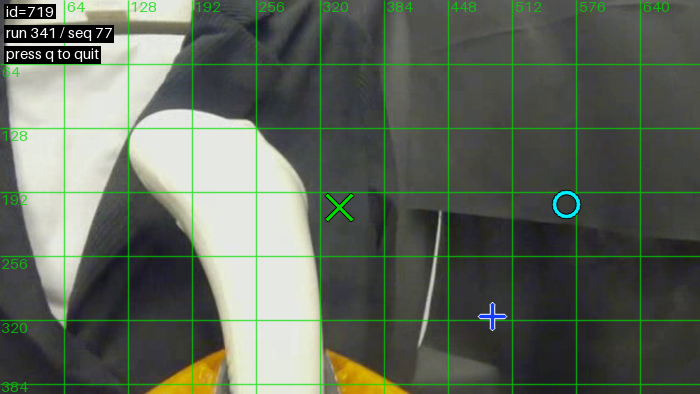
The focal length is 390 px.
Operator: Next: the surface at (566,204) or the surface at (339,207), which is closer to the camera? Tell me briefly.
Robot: The surface at (339,207), it seems.
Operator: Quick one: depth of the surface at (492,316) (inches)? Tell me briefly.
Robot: Depth: 29.8 inches.
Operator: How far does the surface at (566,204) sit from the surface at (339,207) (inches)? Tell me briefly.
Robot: Around 18.1 inches.
